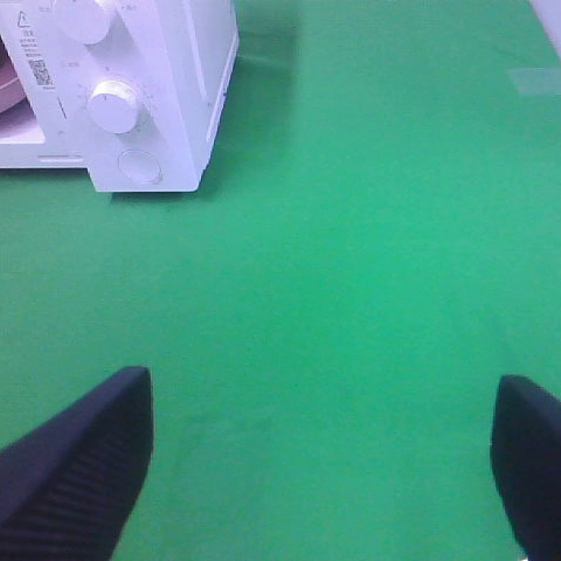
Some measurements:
From the current fingertip position, the microwave @ (x=103, y=87) is reached by moving 16.0cm left, 3.6cm up and 35.6cm forward.
The fingertips would draw even with the round white push-button @ (x=139, y=166) after a forward move of 39.5cm.
Relative to my fingers, the round white push-button @ (x=139, y=166) is on my left.
